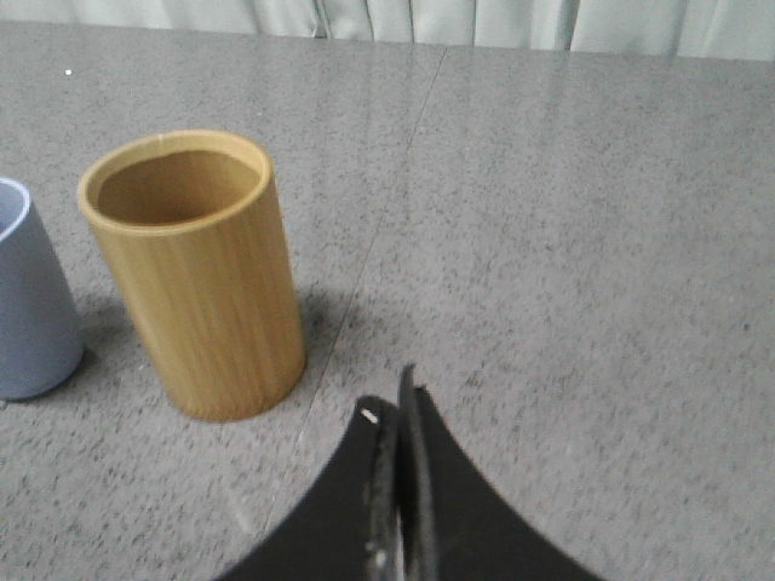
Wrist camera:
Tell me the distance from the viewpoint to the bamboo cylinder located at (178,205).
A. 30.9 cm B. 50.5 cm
A
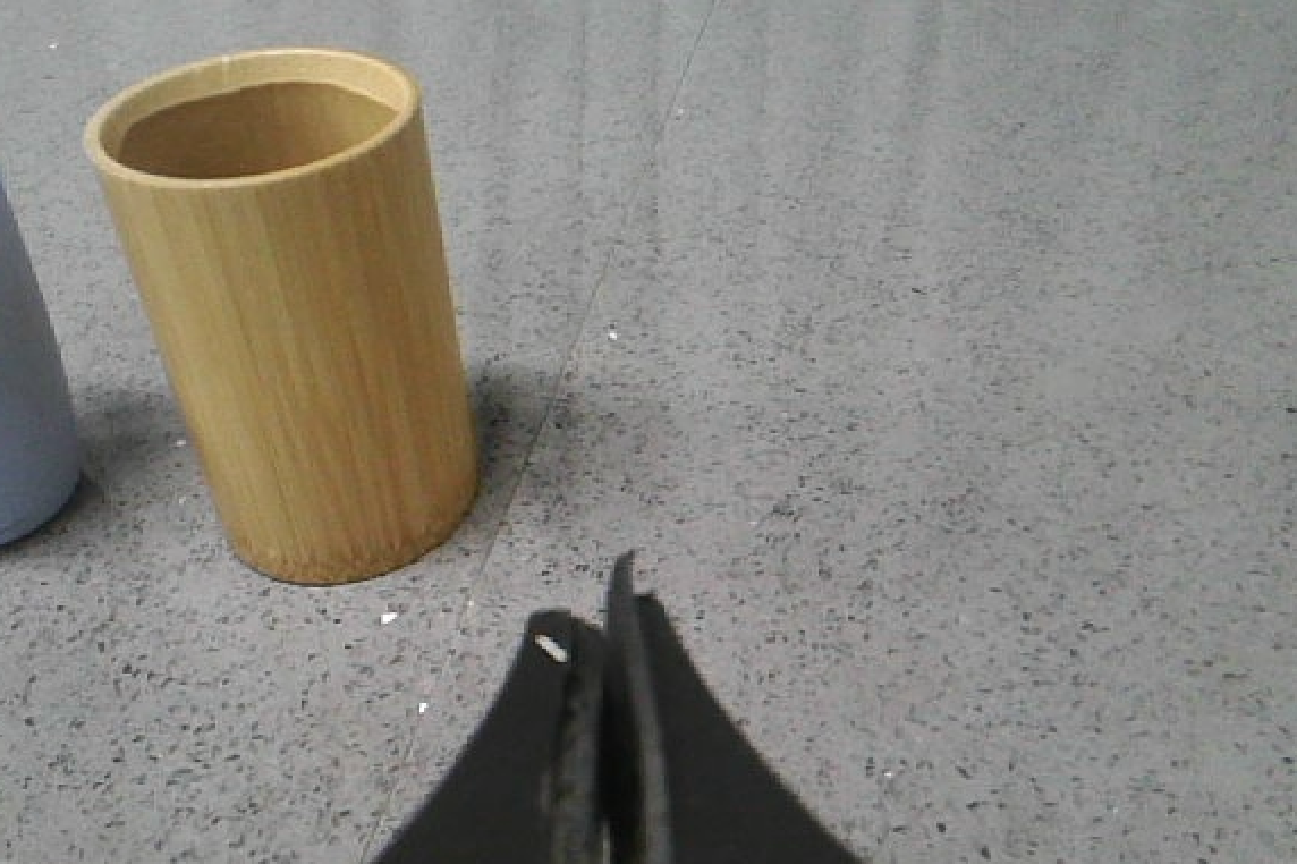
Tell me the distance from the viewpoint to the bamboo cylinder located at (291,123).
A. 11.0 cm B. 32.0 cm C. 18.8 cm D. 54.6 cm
B
